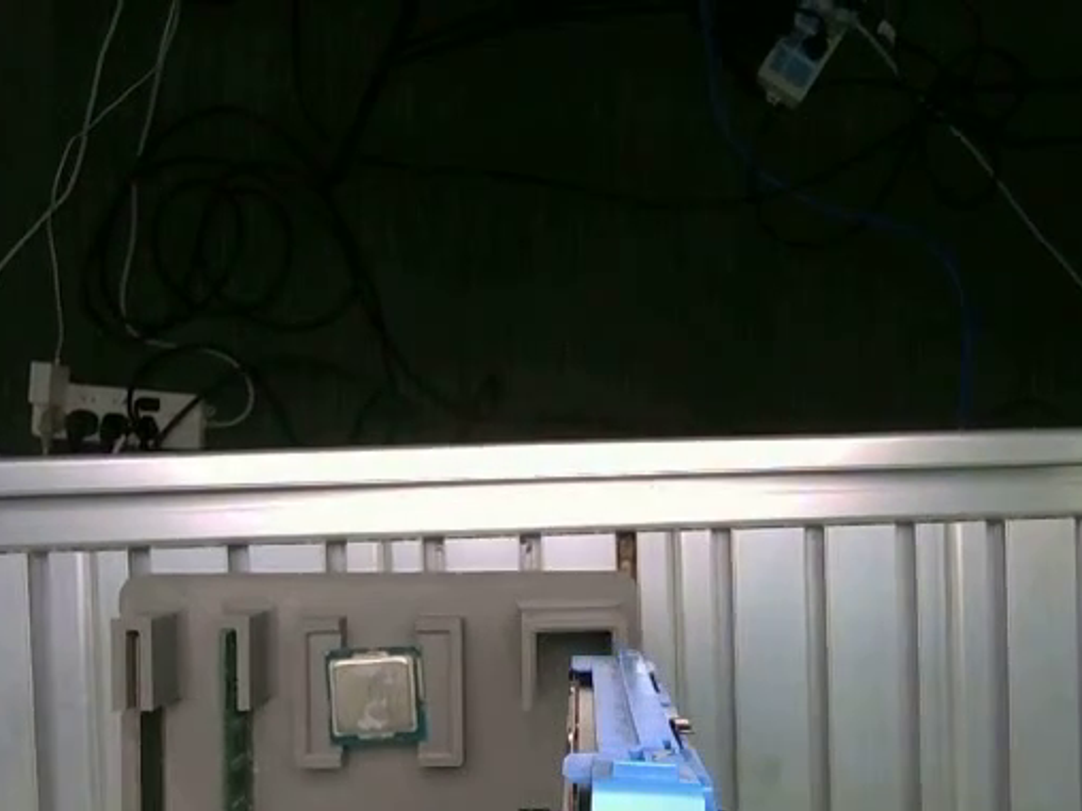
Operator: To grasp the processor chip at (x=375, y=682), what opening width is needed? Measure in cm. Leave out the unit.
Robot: 3.5
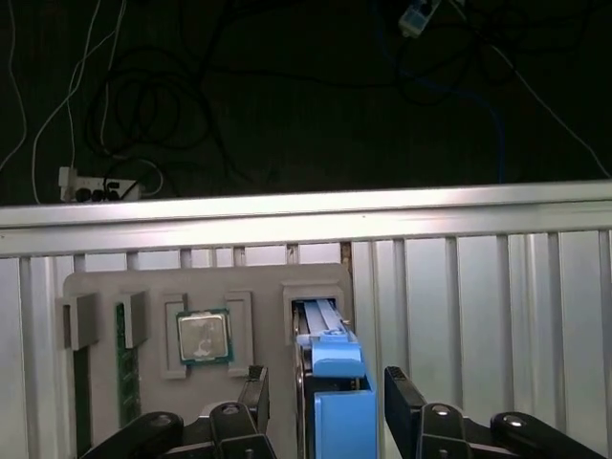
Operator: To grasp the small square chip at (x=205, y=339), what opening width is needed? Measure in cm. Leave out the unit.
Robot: 3.5
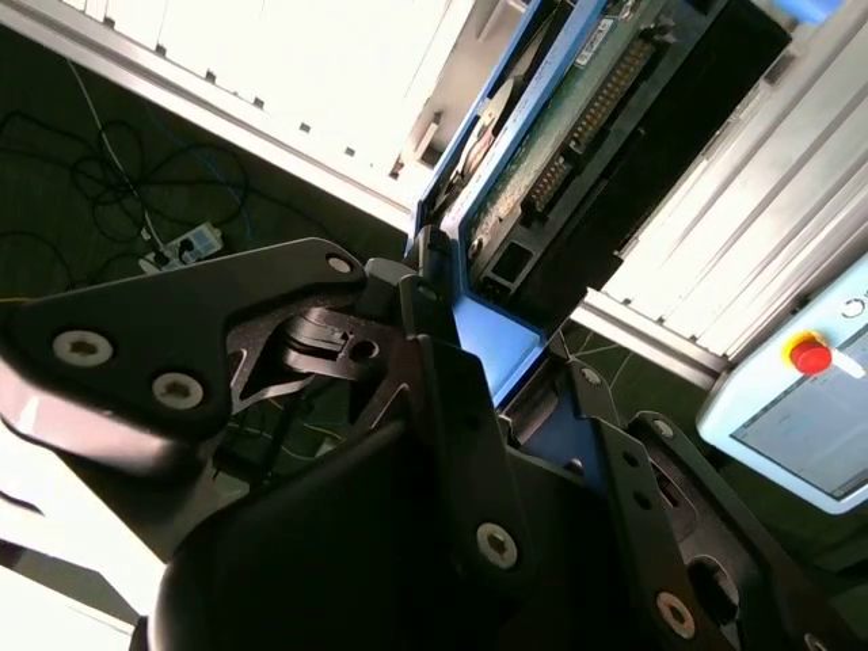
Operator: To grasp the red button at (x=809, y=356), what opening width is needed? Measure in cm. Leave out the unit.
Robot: 2.8
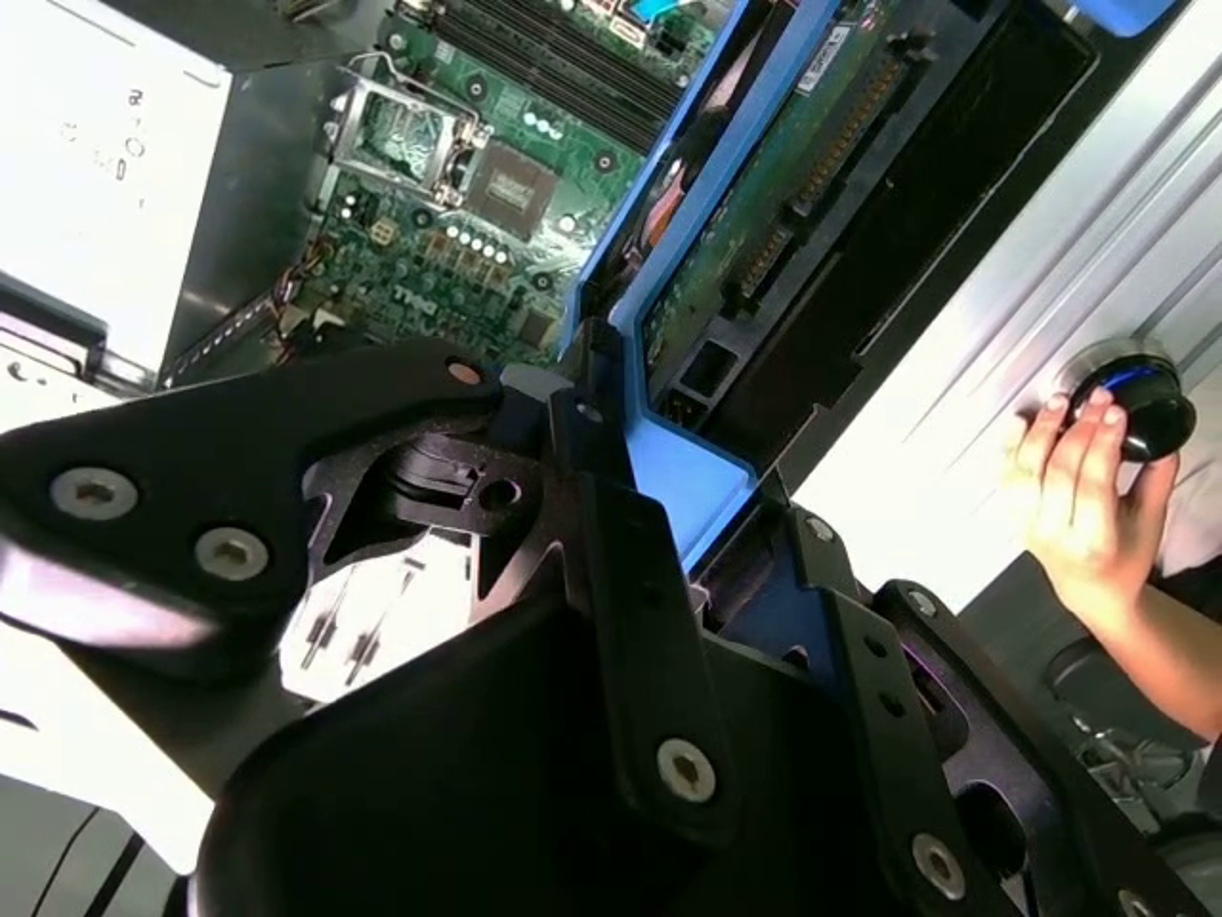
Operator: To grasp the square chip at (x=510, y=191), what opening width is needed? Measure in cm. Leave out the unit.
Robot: 4.2
